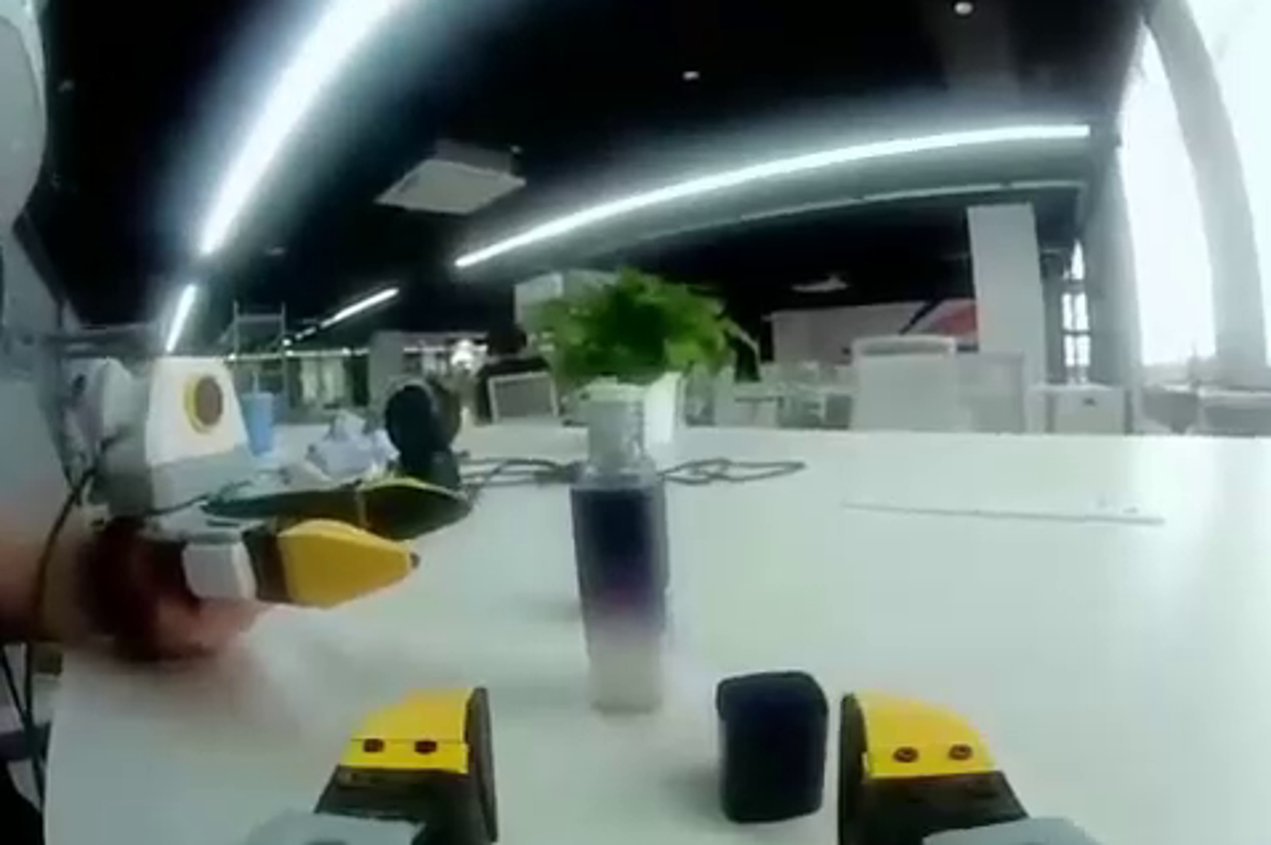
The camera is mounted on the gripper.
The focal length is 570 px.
From the green plant at (634, 330), how far is the bottle at (620, 543)?
[A] 307.2 cm [B] 74.6 cm [C] 119.5 cm [D] 191.6 cm

[B] 74.6 cm

Ignore everything else; how wide is the bottle at (620, 543)?
[A] 1.4 cm [B] 3.1 cm

[B] 3.1 cm

the green plant at (634, 330), width
[A] 17.7 cm [B] 32.7 cm

[A] 17.7 cm

how long is the green plant at (634, 330) actually, not in the image
[A] 8.6 cm [B] 31.6 cm [C] 4.5 cm [D] 16.5 cm

[B] 31.6 cm

Is the green plant at (634, 330) or is the bottle at (620, 543) the farther one from the camera?
[A] the bottle [B] the green plant

[B] the green plant

